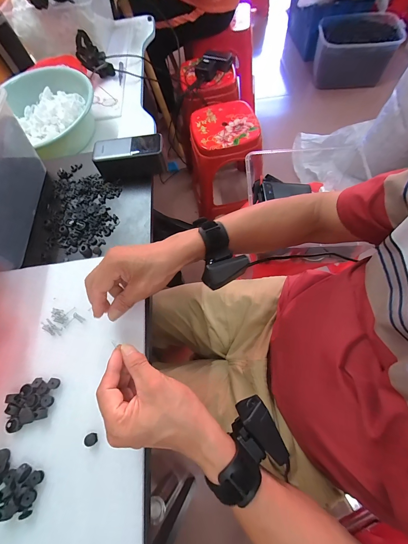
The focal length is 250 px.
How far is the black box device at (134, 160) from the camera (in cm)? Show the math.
Endpoints: (92, 161), (163, 152)
True span ≈ 13.8 cm
Span in pixels = √((163 − 92)² + (161 − 152)²) = 72 px
Distance from the camera = focal length × true span / span in pixels = 250 × 13.8 / 72 = 47.9 cm
